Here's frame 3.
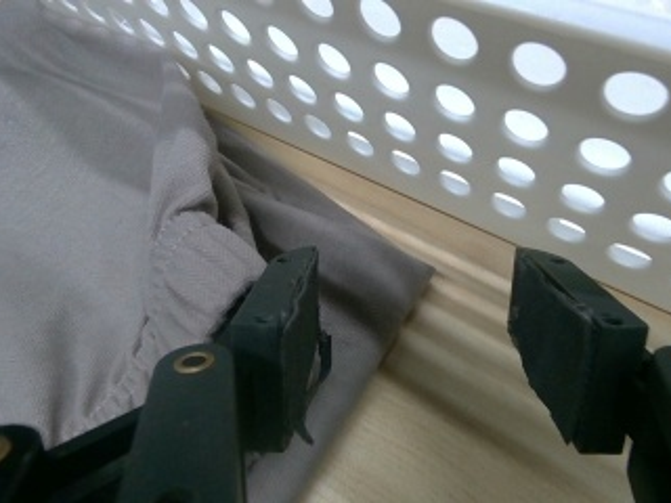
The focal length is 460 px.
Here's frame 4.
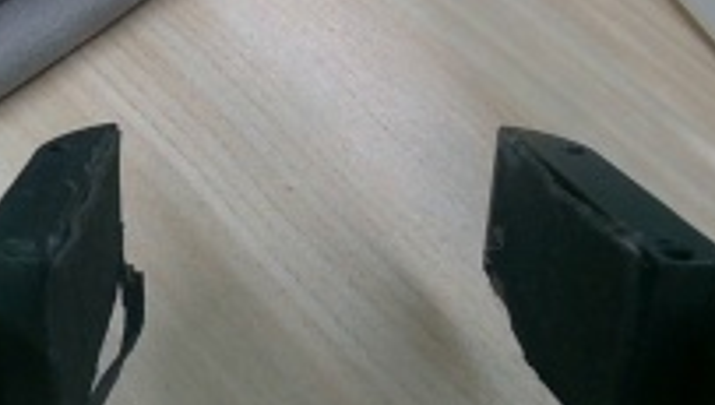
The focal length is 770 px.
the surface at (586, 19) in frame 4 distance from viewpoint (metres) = 0.147
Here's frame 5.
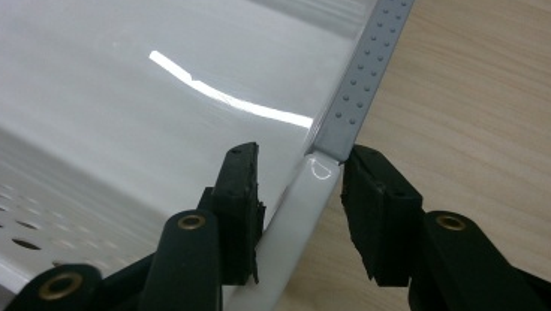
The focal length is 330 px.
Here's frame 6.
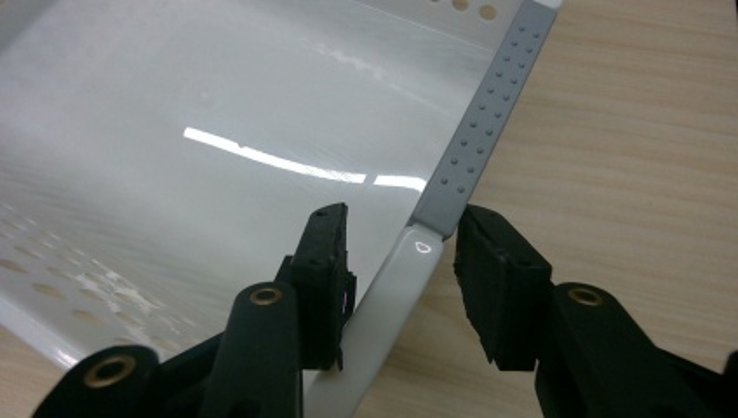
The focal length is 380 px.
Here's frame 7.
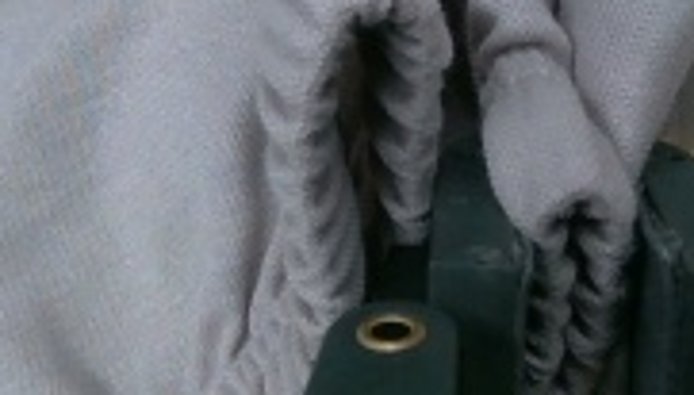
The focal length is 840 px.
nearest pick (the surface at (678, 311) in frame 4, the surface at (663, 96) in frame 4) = surface at (678, 311) in frame 4
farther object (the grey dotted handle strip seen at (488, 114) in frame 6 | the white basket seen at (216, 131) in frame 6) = white basket
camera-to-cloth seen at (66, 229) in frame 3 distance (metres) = 0.145
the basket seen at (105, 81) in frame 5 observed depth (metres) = 0.193
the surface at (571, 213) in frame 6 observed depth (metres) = 0.173
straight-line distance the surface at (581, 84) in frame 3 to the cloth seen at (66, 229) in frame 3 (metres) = 0.143
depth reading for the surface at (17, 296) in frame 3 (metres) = 0.130
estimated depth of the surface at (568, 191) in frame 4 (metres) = 0.084
